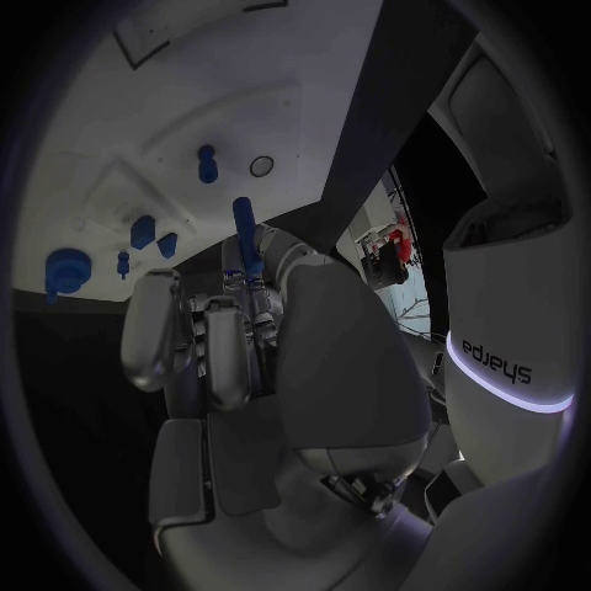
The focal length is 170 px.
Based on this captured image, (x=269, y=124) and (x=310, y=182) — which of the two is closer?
(x=269, y=124)

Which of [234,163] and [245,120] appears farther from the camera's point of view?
[234,163]

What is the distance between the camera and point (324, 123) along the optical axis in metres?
0.116

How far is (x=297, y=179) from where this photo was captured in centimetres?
17.6

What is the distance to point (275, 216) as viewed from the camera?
0.773ft

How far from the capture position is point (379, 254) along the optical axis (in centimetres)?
164.9

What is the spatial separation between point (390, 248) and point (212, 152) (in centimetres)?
187.2

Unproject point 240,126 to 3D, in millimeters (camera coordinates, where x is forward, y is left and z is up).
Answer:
(88, 35, 92)

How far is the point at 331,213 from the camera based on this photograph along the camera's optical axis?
31.1cm

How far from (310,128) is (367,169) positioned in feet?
0.439

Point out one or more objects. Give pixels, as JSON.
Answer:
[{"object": "blue peg", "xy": [244, 228]}]

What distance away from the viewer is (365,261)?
175.0cm

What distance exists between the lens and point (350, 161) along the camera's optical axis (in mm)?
179

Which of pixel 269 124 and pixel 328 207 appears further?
pixel 328 207

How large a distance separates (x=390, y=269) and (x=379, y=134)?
1753 mm

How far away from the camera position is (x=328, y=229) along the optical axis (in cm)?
39.3

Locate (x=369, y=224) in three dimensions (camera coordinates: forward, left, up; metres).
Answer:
(1.425, -0.740, 0.535)

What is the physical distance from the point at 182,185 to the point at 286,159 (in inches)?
3.66
